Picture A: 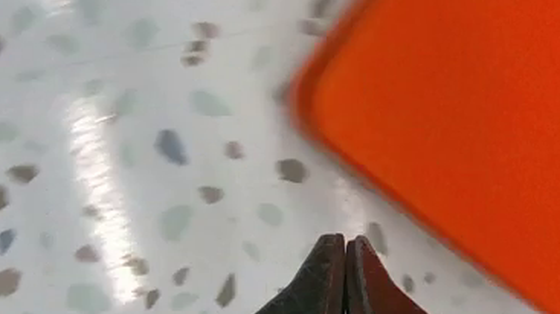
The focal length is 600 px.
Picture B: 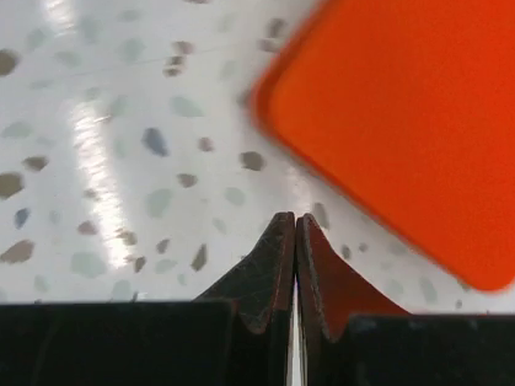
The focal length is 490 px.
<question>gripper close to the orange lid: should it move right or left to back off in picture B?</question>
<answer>Left.</answer>
